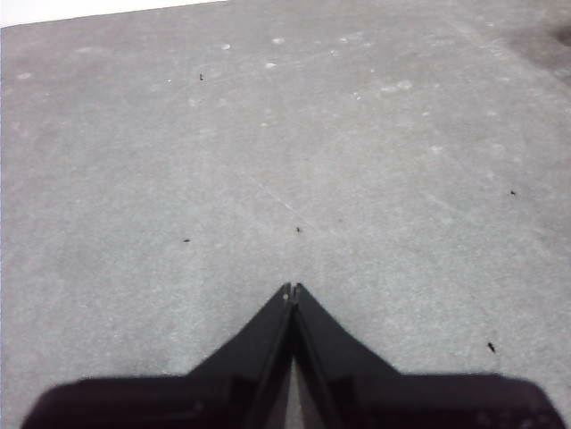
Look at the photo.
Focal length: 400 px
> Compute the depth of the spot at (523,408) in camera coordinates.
~0.052 m
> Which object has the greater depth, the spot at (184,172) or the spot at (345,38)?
the spot at (345,38)
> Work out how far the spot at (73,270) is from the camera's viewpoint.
~0.245 m
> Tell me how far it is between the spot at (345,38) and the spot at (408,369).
~0.418 m
